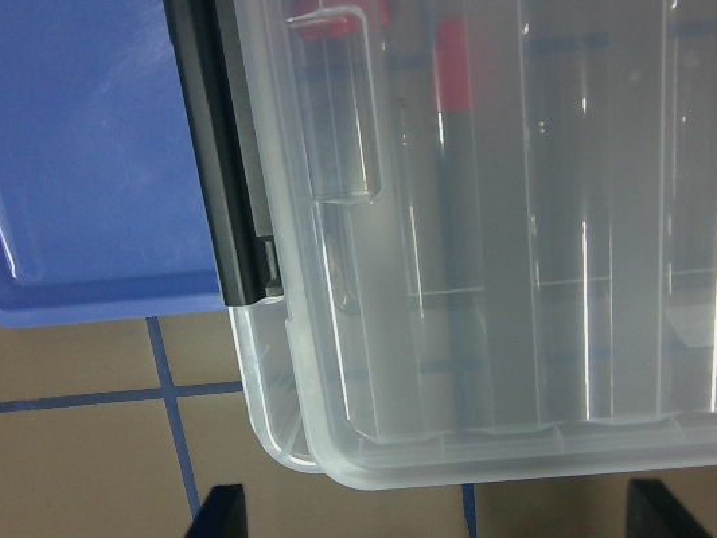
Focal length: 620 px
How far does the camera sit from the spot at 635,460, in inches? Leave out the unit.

11.7

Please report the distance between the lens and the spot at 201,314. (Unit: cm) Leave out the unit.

48.6

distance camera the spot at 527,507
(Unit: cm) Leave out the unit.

52.4

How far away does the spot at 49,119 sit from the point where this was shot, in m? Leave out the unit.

0.447

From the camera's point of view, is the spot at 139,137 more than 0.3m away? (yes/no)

Yes

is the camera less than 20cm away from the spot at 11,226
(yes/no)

No

